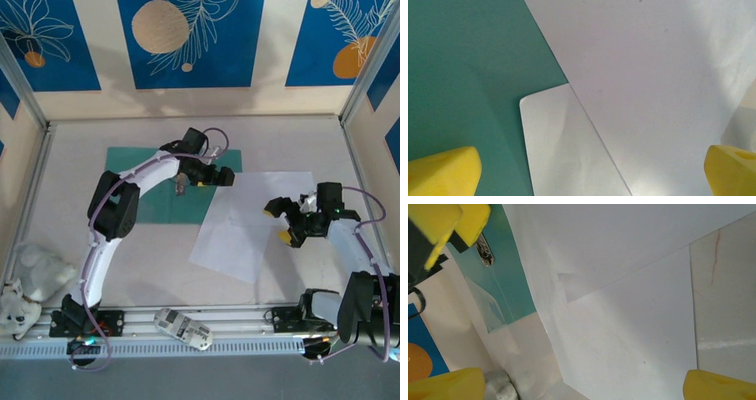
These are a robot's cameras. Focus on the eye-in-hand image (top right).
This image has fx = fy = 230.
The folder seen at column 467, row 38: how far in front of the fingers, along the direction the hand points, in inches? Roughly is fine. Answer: 1
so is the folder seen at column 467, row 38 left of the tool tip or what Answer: yes
